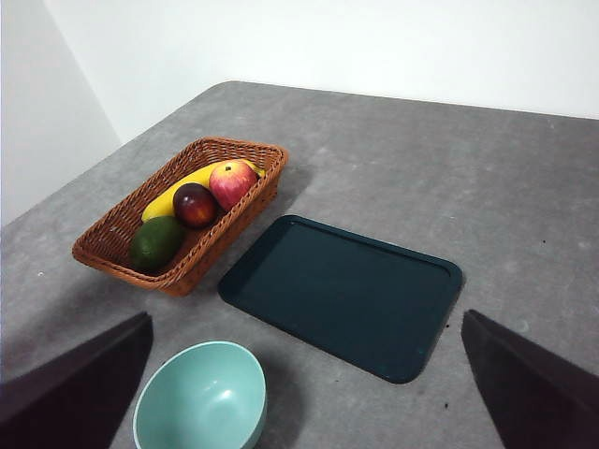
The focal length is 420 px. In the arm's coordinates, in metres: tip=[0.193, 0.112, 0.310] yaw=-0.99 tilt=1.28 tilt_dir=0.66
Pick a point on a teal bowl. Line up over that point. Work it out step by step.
Teal bowl: pixel (198, 398)
Going straight down, the gripper lands: below the picture
Error right in the picture ≈ -0.171 m
Error up in the picture ≈ 0.142 m
Picture right, in the arm's axes = (cos(yaw), sin(yaw)) = (cos(-0.99), sin(-0.99)) = (0.549, -0.836)
Picture up, in the arm's axes = (-sin(yaw), cos(yaw)) = (0.836, 0.549)
Move = error right · picture right + error up · picture up = -0.171 · (0.549, -0.836) + 0.142 · (0.836, 0.549) = (0.025, 0.221) m
Goal = tip + move = (0.193, 0.112) + (0.025, 0.221) = (0.218, 0.333) m
Length of the move = √(0.025² + 0.221²) = 0.222 m
Already lined up (within 0.02 m)? 0.222 ≥ 0.02, so no
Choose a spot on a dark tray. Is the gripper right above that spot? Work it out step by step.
Dark tray: pixel (342, 295)
Going straight down, the gripper lands: below the picture
Error right in the picture ≈ -0.022 m
Error up in the picture ≈ 0.255 m
Picture right, in the arm's axes = (cos(yaw), sin(yaw)) = (cos(-0.99), sin(-0.99)) = (0.549, -0.836)
Picture up, in the arm's axes = (-sin(yaw), cos(yaw)) = (0.836, 0.549)
Move = error right · picture right + error up · picture up = -0.022 · (0.549, -0.836) + 0.255 · (0.836, 0.549) = (0.201, 0.158) m
Goal = tip + move = (0.193, 0.112) + (0.201, 0.158) = (0.394, 0.270) m
Length of the move = √(0.201² + 0.158²) = 0.256 m
Lined up (within 0.02 m)? 0.256 ≥ 0.02, so no
